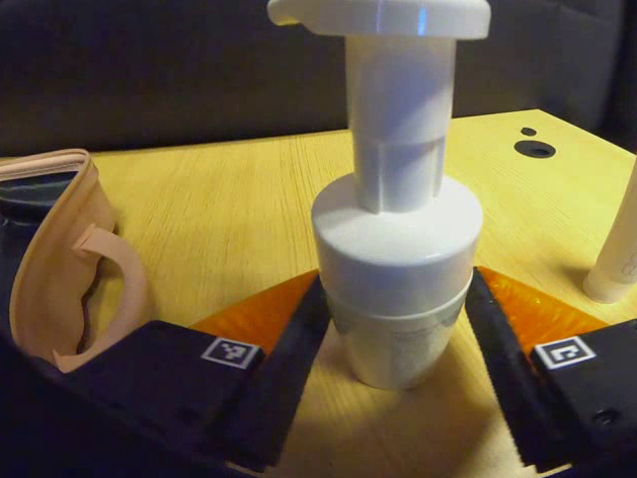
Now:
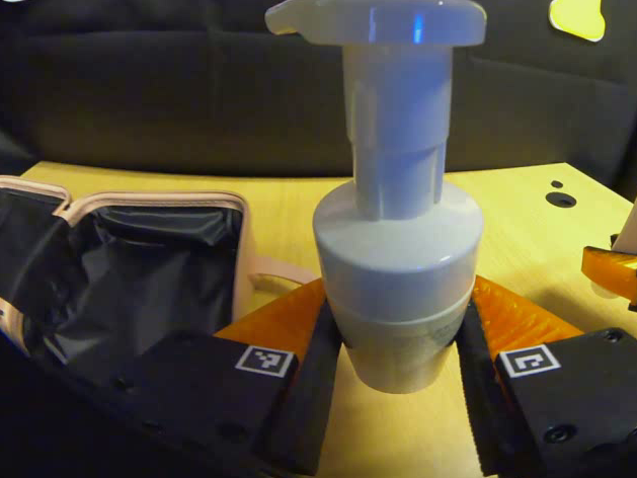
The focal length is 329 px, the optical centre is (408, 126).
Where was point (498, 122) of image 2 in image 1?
hidden
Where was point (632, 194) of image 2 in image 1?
[630, 145]
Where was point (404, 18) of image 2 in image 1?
moved
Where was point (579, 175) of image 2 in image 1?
[557, 121]
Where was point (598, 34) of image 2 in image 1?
out of view
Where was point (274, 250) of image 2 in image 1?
[145, 229]
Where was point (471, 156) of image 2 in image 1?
hidden
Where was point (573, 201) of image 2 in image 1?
[551, 149]
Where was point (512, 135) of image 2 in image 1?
[462, 73]
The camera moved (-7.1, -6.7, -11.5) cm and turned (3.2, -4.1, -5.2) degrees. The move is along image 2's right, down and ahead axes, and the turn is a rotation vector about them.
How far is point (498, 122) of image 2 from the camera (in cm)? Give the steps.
Match in image 1: hidden, so can't triangulate
Estimated depth ≈ 53.1 cm
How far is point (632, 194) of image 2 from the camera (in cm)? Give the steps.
Match in image 1: (630, 145)
Lens distortion: too large to triangulate
Estimated depth ≈ 69.6 cm
